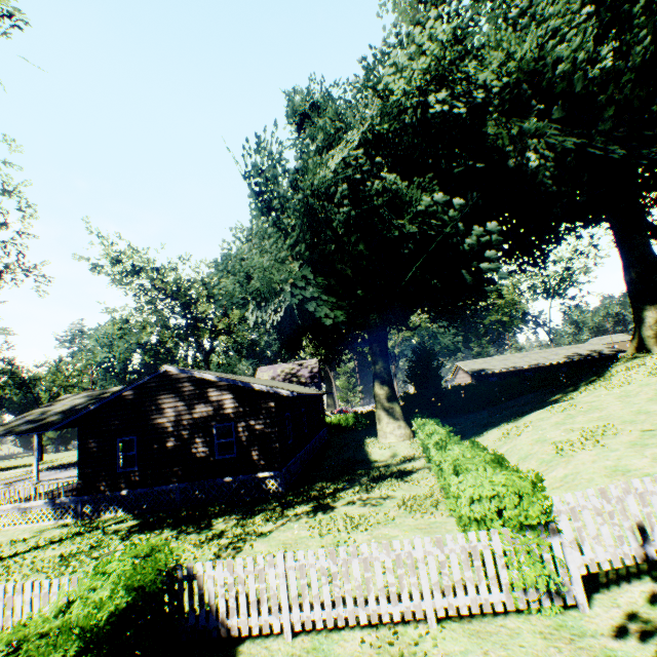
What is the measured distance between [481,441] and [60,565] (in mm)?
18907

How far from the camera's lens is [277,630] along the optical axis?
5820mm

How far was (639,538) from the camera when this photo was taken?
665 centimetres

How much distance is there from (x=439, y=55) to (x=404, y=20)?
6067 mm

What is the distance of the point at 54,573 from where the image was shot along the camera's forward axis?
10078 millimetres

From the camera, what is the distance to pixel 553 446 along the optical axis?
11945 mm

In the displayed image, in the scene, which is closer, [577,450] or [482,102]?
[577,450]

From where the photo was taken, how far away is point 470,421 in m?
28.6

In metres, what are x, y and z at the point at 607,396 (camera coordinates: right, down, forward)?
(13.61, 3.33, 16.05)

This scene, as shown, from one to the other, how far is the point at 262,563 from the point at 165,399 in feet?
41.3

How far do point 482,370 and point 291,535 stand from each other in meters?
44.2

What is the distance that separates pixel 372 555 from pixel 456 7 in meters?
18.3

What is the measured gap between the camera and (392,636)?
553cm

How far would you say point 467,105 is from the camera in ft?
47.9

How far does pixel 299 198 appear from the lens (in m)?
14.1

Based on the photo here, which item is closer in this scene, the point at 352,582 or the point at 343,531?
the point at 352,582

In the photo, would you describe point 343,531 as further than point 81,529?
No

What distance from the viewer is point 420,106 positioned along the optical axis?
1555cm

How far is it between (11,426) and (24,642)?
18822 mm

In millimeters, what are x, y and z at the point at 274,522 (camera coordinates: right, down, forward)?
(-1897, 6811, 11562)

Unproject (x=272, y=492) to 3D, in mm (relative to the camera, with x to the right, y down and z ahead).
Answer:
(-2678, 7839, 15727)

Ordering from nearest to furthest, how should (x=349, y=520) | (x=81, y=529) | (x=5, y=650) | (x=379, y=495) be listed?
(x=5, y=650) < (x=349, y=520) < (x=379, y=495) < (x=81, y=529)

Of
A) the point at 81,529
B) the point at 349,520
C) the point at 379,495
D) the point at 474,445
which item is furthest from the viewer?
the point at 81,529
